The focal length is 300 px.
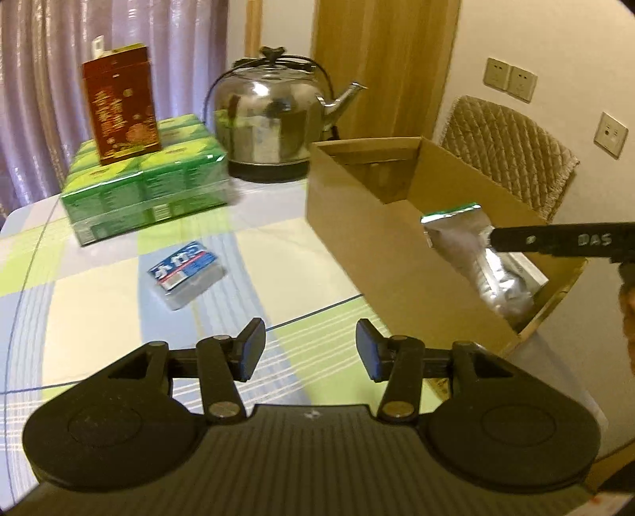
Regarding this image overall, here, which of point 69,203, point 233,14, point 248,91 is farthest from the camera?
point 233,14

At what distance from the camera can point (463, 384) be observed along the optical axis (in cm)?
6.7

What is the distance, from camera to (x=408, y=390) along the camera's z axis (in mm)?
68

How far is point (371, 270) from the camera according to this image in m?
0.323

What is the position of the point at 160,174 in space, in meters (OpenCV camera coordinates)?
(-0.217, -0.113, 0.375)

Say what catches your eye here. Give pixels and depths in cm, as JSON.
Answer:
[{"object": "steel kettle", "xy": [270, 115], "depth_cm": 48.0}, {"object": "blue-and-white tissue pack", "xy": [185, 274], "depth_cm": 31.7}, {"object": "dark red carton", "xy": [119, 103], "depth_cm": 31.9}, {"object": "silver foil pouch", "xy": [468, 250], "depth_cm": 30.6}, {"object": "open cardboard box", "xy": [357, 238], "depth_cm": 33.2}]

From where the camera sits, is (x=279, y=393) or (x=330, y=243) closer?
(x=279, y=393)

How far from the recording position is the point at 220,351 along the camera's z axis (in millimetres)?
91

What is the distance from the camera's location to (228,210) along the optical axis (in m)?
0.464

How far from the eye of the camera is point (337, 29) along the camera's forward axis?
542 mm

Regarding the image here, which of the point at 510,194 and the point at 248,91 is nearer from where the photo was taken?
the point at 510,194

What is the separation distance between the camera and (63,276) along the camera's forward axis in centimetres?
31.8

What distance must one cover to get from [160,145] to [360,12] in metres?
0.550

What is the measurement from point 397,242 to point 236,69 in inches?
18.03

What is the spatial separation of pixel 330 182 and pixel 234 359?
0.970 feet

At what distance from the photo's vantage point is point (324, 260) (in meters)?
0.399

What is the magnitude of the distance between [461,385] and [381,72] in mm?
808

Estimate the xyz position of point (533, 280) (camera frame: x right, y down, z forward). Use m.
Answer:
(0.274, 0.034, 0.291)
